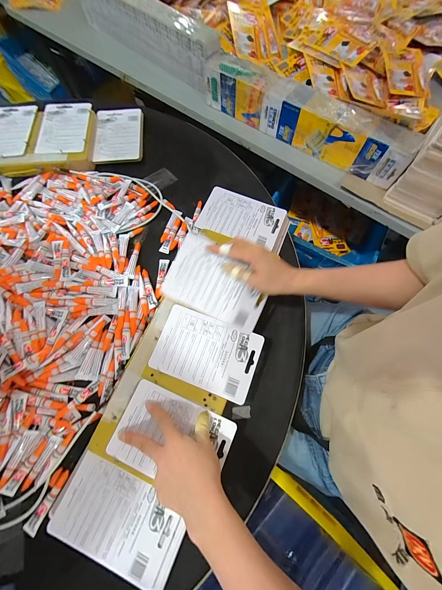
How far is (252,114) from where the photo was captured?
0.582 meters

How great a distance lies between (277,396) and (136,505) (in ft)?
0.863

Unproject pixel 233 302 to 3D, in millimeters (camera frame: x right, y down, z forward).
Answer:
(20, 12, 388)

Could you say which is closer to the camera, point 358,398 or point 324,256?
point 358,398

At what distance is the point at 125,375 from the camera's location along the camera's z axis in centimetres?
38.2

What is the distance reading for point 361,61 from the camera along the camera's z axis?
2.069ft

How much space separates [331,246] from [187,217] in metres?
0.539

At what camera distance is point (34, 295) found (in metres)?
0.446

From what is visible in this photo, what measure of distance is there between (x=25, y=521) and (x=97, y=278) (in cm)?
38.7

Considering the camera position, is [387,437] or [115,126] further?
[115,126]

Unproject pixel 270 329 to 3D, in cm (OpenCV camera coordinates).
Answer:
(9.3, 6.5, 44.7)

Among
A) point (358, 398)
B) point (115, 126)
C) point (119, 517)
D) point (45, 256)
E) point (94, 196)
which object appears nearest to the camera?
point (358, 398)

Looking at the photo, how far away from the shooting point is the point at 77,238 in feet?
1.612

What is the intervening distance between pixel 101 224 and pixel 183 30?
512mm

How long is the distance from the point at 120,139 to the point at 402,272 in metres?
0.670

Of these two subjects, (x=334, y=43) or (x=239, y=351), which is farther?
(x=334, y=43)

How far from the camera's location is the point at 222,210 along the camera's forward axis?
1.633ft

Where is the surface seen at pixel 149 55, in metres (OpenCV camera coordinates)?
(-0.217, -0.723, 0.723)

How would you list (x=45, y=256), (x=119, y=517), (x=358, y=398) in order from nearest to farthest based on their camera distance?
(x=358, y=398), (x=119, y=517), (x=45, y=256)

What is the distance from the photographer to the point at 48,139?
0.574m

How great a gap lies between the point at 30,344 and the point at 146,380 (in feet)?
0.729

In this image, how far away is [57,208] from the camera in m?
0.529

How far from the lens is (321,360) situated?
1.542ft
